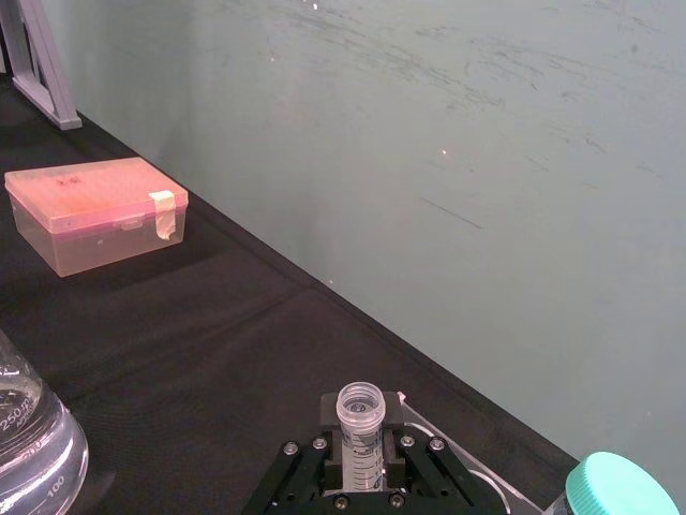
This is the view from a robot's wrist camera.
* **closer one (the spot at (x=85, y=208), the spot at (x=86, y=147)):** the spot at (x=85, y=208)
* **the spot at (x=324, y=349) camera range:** 0.341 metres
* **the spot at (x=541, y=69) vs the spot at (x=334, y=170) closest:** the spot at (x=541, y=69)
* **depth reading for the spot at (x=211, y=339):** 0.320 metres
